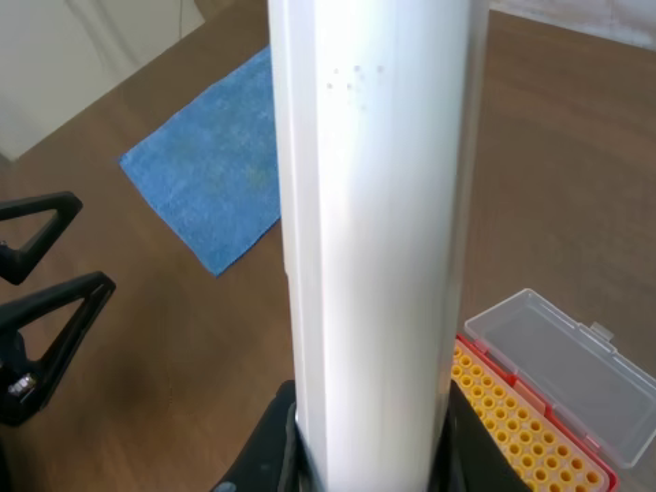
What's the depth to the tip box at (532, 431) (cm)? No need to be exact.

About 25 centimeters

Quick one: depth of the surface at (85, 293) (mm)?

About 257 millimeters

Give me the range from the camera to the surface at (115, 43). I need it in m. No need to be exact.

About 1.41 meters

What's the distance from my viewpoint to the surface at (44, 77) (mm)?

About 1329 millimeters

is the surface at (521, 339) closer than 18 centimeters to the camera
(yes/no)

No

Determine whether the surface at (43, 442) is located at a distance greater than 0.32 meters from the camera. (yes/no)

Yes

